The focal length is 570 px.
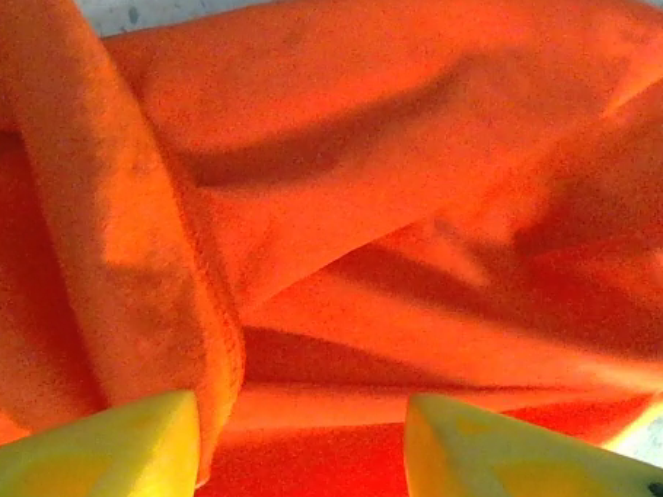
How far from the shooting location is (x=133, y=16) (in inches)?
7.26

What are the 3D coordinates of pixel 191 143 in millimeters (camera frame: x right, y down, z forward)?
(-47, -35, 187)

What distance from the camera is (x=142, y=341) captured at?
0.143 metres

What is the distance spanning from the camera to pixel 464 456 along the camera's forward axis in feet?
0.233

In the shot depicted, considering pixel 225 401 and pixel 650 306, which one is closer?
pixel 225 401

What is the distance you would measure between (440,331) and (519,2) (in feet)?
0.468

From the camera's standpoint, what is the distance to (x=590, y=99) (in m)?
0.259

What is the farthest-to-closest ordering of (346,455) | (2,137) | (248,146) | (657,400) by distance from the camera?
(657,400)
(346,455)
(248,146)
(2,137)

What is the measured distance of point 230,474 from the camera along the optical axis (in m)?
0.205

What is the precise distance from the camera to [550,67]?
0.813 feet

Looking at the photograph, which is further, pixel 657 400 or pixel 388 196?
pixel 657 400

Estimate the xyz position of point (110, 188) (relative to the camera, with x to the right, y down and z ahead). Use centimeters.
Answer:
(-5.7, -1.5, 14.1)

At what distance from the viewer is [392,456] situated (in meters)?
0.225

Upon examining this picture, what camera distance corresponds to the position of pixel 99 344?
0.469ft

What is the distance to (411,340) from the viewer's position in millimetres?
221

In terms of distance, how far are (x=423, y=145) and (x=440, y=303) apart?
0.205 feet

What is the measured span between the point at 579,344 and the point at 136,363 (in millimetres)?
176

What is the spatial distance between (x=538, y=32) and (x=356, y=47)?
0.295 ft

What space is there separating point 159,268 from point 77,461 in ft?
0.265

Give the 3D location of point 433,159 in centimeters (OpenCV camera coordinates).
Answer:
(3.9, -3.4, 21.8)

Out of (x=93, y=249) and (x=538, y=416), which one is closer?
(x=93, y=249)

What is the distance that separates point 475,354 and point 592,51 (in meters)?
0.147

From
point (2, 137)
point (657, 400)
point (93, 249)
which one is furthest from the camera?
point (657, 400)
